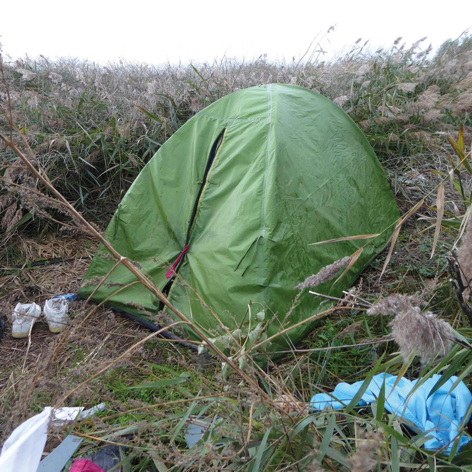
A ruler laid along the tent door zipper would read about 3.2 feet.
Looking at the green leaf at (364, 386) and the tent door zipper, what sits nearer the lens is the green leaf.
The physical width of the reed seed plume at (415, 327) comes out to 0.4 feet.
Side to side, the width of the white sneaker at (56, 314) is about 0.4 feet.
The reed seed plume at (415, 327) lies at roughly 3.5 feet from the camera.
